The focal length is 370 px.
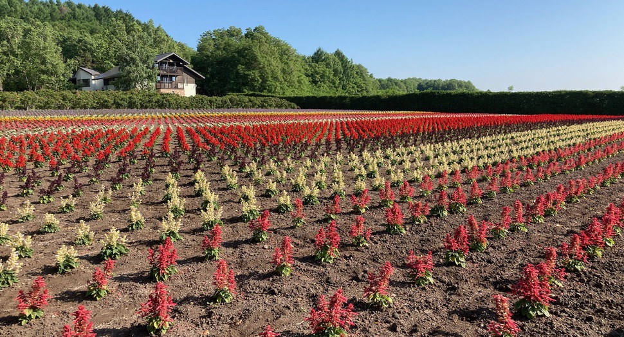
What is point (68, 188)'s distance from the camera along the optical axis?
10.2 metres

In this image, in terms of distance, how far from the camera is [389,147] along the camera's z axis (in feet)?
58.4

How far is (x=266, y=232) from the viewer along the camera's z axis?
727 cm

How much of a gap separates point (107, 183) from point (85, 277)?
5.94 m

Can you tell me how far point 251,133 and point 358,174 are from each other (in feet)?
30.1

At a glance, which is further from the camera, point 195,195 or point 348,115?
point 348,115

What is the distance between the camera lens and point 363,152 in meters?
16.3

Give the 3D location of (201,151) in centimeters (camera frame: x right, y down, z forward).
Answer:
(-443, -69, 1486)

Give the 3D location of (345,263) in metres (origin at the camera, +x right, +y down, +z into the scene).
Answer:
(0.57, 1.58, 6.23)

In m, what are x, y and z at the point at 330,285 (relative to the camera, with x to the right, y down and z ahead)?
(0.27, 1.73, 5.54)

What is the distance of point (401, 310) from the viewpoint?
4855mm

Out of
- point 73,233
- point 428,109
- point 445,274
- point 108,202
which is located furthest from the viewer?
point 428,109

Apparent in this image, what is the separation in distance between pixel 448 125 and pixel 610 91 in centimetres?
2792

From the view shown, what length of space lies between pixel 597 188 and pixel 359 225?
828cm

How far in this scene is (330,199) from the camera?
982 cm

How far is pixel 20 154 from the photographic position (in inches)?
492

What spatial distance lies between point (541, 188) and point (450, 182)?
8.28ft

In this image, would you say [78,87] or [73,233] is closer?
[73,233]

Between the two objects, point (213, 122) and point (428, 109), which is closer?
point (213, 122)

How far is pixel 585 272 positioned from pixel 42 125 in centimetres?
2672

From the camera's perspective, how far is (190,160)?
1347 cm

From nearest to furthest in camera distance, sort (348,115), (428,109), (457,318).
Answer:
(457,318)
(348,115)
(428,109)

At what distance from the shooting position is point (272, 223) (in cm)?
791
